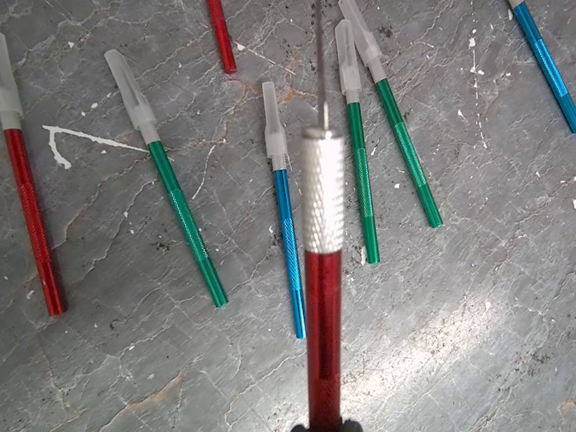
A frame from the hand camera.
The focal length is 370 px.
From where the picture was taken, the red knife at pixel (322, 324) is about 7.5 cm away.
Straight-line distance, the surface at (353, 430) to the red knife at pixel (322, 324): 3.0 cm.
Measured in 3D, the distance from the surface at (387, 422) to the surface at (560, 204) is 18.5 cm.
